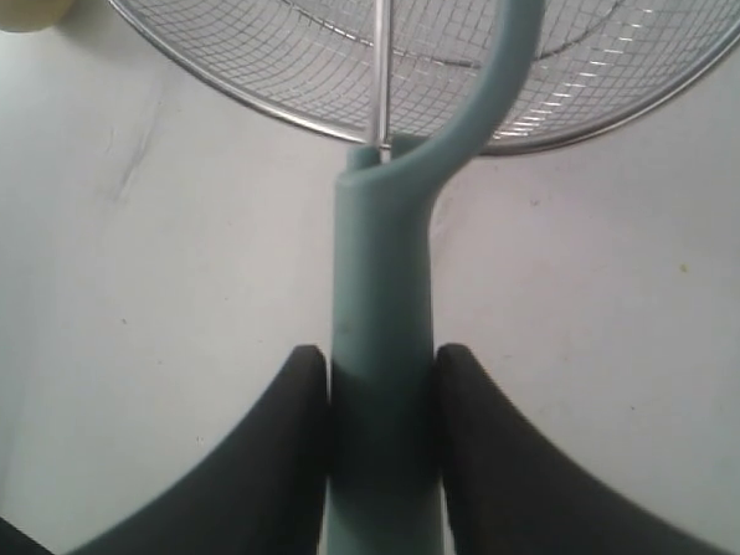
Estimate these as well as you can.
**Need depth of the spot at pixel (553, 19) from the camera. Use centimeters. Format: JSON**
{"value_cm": 25.9}

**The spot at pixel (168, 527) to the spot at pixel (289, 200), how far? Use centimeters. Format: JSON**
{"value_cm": 25.9}

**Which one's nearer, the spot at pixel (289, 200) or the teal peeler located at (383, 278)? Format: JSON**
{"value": "teal peeler located at (383, 278)"}

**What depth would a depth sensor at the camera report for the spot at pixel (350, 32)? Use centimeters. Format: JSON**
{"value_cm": 29.1}

